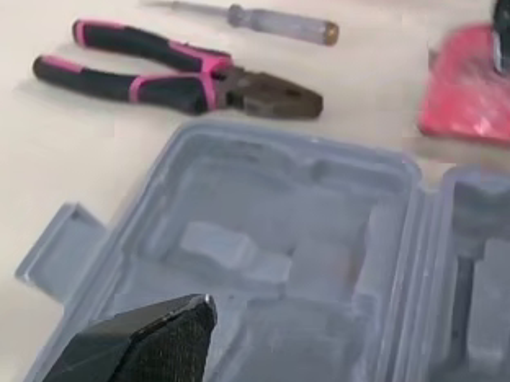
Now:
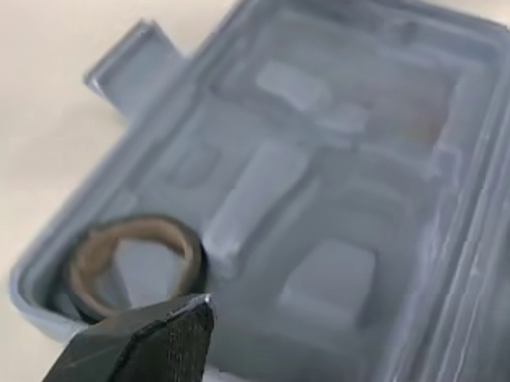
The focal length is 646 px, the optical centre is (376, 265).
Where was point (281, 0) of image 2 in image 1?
[197, 152]
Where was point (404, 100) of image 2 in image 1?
[323, 239]
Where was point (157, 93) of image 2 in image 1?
[88, 272]
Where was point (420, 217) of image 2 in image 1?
[349, 361]
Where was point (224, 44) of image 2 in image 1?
[147, 206]
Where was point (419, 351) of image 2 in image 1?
out of view
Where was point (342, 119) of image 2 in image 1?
[267, 271]
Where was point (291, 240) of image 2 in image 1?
out of view
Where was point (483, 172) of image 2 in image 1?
[401, 312]
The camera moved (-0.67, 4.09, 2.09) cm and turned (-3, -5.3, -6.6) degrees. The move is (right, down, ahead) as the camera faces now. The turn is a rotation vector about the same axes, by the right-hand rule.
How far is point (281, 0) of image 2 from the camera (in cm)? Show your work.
Match in image 1: (197, 152)
Lens distortion: small
Corrected for the turn = (197, 152) rotated by (3, 5.3, 6.6) degrees = (274, 103)
Shift in y = 103 - 0 = 103 px
Pixels from centre = 103 - 265 = -162 px
Depth = (focal length * move down - pixels from centre * move ahead) / shift = (646 * 4.09 - (-162) * 2.09) / 103 = (2642.14 - (-338.58)) / 103 = 2980.72 / 103 = 28.9 cm
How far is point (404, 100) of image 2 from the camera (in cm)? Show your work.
Match in image 1: (323, 239)
Lens distortion: small
Corrected for the turn = (323, 239) rotated by (3, 5.3, 6.6) degrees = (388, 203)
Shift in y = 203 - 100 = 103 px
Pixels from centre = 203 - 265 = -62 px
Depth = (focal length * move down - pixels from centre * move ahead) / shift = (646 * 4.09 - (-62) * 2.09) / 103 = (2642.14 - (-129.58)) / 103 = 2771.72 / 103 = 26.9 cm
